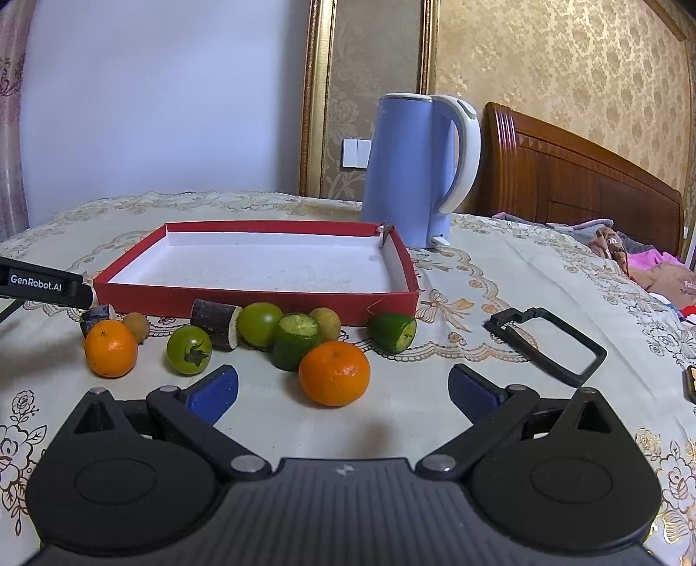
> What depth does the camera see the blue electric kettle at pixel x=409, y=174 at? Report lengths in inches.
17.4 inches
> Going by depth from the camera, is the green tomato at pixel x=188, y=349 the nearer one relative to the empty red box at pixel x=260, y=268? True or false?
true
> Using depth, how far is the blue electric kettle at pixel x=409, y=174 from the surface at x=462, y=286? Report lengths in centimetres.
18.3 centimetres
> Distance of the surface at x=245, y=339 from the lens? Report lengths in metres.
0.238 metres
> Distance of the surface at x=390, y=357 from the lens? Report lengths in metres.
0.247 metres
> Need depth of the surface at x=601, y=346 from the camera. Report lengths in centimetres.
26.4 centimetres
